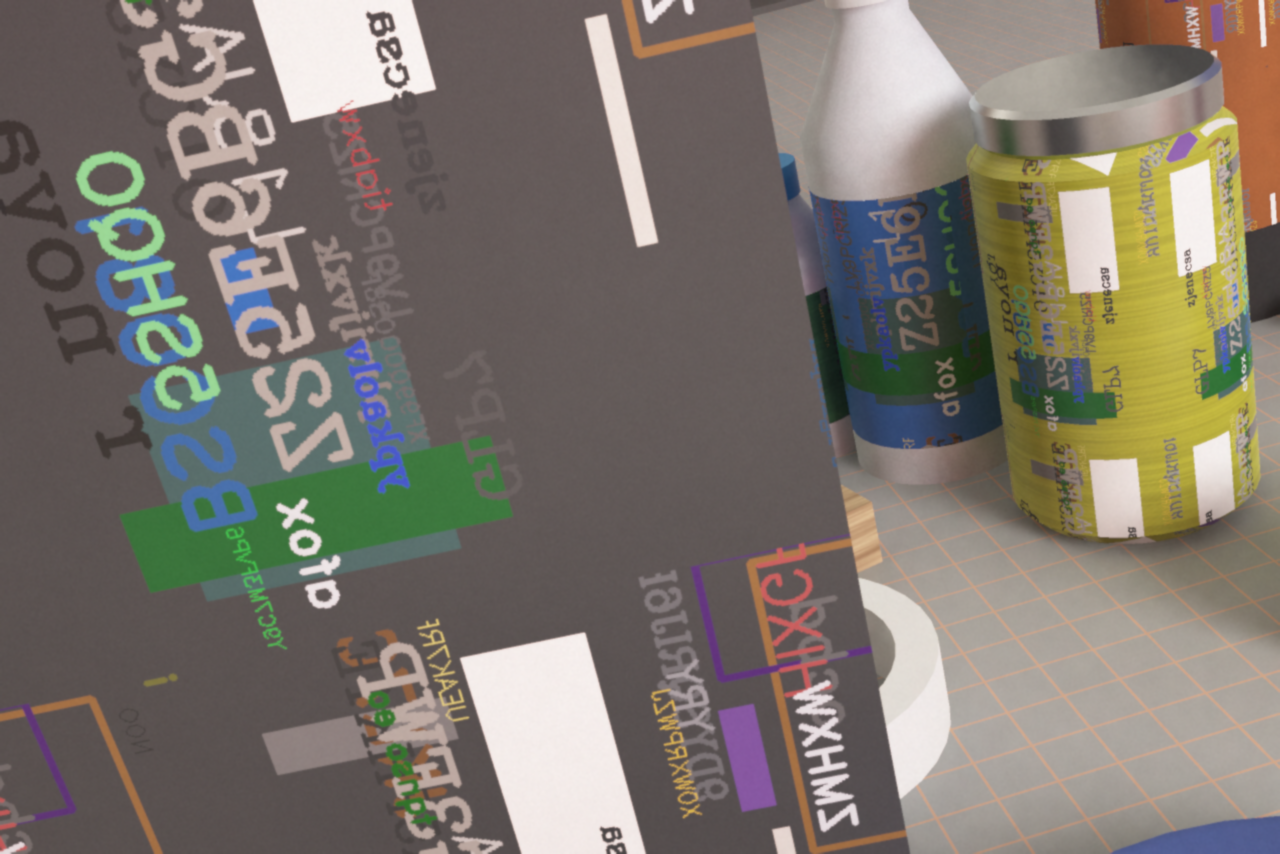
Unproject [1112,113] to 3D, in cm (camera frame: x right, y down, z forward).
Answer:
(13.6, -9.0, 44.2)

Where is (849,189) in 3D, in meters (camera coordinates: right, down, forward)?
(0.073, -0.082, 0.532)

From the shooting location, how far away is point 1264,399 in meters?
0.57

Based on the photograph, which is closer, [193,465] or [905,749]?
[193,465]

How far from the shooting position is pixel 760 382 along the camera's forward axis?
0.898 feet

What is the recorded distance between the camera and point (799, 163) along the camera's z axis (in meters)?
1.02

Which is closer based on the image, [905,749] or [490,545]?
[490,545]

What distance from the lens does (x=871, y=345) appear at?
21.89 inches

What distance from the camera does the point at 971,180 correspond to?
1.597ft

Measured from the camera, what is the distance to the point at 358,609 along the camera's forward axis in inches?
11.43

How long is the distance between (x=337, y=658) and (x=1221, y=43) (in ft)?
1.49

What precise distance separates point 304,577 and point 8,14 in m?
0.11

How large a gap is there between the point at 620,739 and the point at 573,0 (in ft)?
0.47

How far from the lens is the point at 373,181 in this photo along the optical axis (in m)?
0.26

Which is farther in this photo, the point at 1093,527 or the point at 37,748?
the point at 1093,527

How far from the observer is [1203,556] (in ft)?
1.60

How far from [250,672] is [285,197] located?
9.5 centimetres
